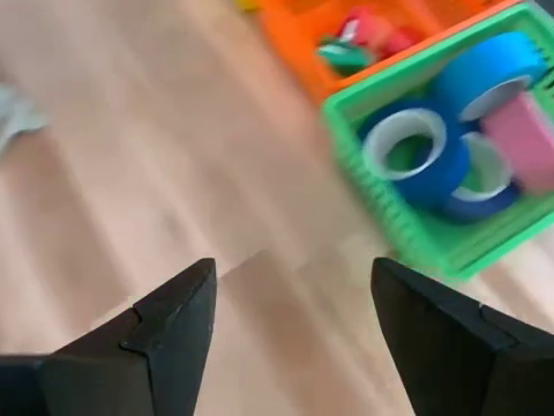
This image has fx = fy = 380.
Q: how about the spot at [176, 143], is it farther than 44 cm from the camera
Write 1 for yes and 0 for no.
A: 0
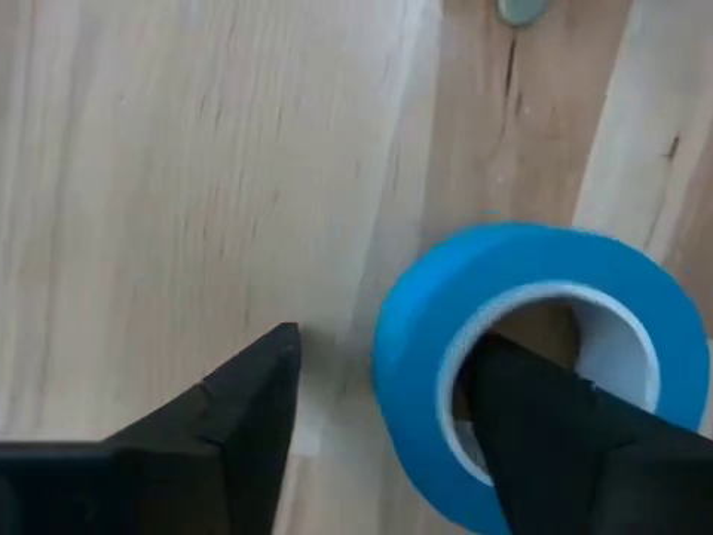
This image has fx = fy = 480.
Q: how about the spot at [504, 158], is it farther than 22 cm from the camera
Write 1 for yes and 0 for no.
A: 0
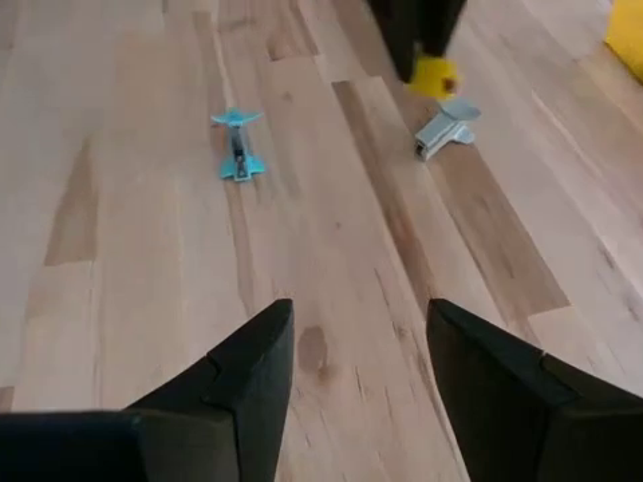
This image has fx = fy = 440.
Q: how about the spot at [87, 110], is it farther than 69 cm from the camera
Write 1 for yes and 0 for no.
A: 0
